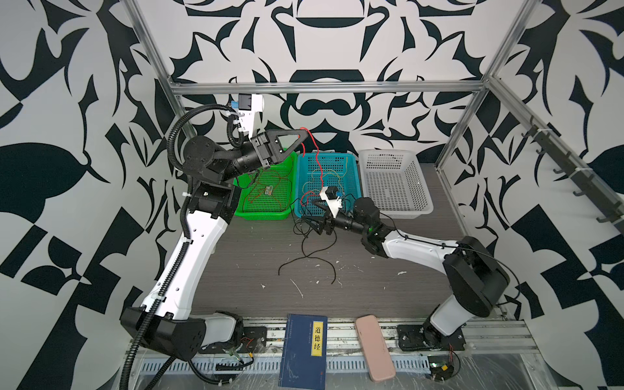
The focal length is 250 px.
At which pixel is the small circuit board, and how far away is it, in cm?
(439, 366), 72.3 cm
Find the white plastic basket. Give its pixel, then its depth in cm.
(394, 183), 116.3 cm
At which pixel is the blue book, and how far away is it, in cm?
(303, 366), 69.8 cm
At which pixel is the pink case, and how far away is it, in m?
(381, 367), 0.693 m
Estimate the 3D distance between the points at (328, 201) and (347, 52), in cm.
55.7
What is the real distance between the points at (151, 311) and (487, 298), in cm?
57.7
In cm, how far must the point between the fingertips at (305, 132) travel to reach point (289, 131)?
3.3
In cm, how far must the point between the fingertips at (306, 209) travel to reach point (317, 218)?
7.9
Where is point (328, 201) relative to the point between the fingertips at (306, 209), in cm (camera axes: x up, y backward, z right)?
2.8, 8.4, 6.5
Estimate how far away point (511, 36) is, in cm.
81.8
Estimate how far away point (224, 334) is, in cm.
61.6
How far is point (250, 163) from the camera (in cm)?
48.9
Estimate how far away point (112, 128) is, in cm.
69.4
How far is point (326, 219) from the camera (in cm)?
72.2
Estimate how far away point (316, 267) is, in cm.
90.8
